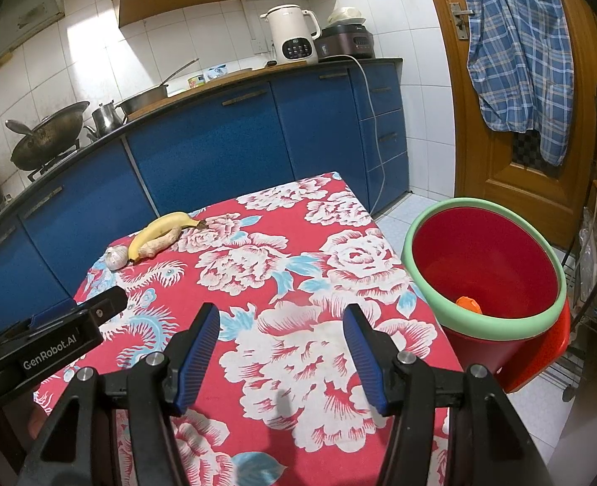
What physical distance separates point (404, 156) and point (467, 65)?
2.098 ft

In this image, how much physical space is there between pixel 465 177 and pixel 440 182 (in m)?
0.181

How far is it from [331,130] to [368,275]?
79.7 centimetres

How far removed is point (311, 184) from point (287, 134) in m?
0.414

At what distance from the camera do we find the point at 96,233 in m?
0.544

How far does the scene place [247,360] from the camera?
0.207 metres

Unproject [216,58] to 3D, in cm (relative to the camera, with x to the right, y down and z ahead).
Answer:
(-38.4, -90.2, 96.7)

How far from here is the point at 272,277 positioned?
0.293 meters

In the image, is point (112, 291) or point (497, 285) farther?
point (497, 285)

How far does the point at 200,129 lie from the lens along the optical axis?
2.070 ft

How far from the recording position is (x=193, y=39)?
0.856 m

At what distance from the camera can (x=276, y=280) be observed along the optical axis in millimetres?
288

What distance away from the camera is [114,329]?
0.878ft

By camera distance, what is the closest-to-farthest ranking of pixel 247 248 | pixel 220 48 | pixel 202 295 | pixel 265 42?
pixel 202 295
pixel 247 248
pixel 220 48
pixel 265 42

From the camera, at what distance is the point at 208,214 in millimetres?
487

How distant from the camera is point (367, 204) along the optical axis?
47.23 inches

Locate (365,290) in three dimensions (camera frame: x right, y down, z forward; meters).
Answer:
(0.067, 0.047, 0.245)

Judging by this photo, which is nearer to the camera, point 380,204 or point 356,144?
point 356,144

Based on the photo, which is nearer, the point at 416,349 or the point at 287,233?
the point at 416,349

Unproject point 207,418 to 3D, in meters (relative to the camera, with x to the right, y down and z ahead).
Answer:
(-0.071, 0.143, 0.164)

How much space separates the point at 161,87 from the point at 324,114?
0.613 meters

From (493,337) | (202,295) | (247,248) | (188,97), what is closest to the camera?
(493,337)

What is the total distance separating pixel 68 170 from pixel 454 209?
848mm
